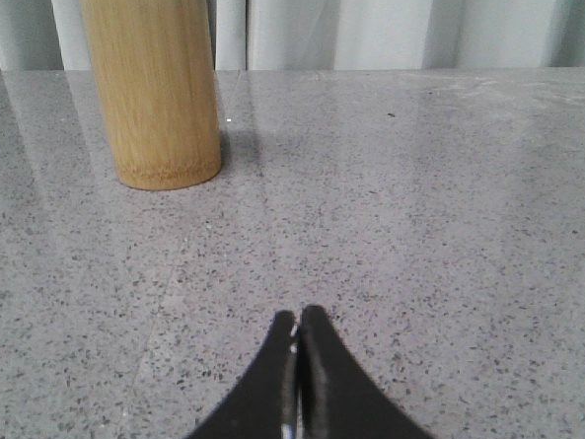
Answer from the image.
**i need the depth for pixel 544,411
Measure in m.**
0.184 m

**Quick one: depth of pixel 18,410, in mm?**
186 mm

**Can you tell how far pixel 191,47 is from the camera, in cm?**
30.7 cm

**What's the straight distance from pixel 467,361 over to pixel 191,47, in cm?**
23.9 cm

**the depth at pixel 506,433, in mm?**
176 mm

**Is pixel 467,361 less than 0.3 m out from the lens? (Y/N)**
Y

